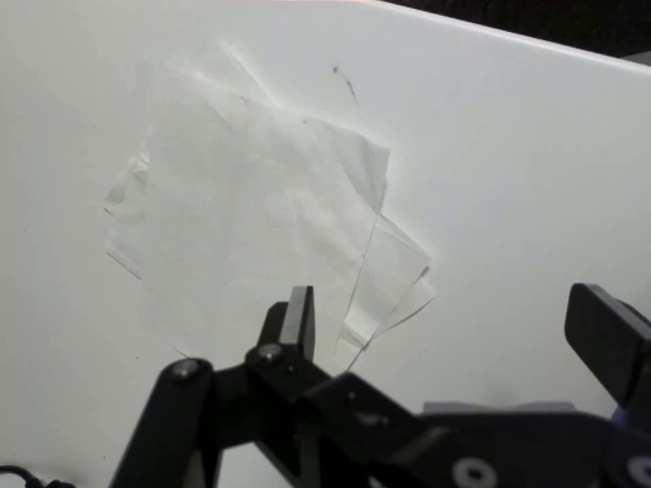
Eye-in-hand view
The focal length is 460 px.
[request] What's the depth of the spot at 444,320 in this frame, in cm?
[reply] 27.3cm or so.
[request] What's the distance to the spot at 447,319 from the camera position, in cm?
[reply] That's 27.2cm.
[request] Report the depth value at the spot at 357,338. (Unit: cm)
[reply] It's about 29.4cm away.
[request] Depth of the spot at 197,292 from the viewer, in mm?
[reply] 336mm, roughly.
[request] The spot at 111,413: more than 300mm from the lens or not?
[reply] Yes
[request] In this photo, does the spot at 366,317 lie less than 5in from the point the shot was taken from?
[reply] No
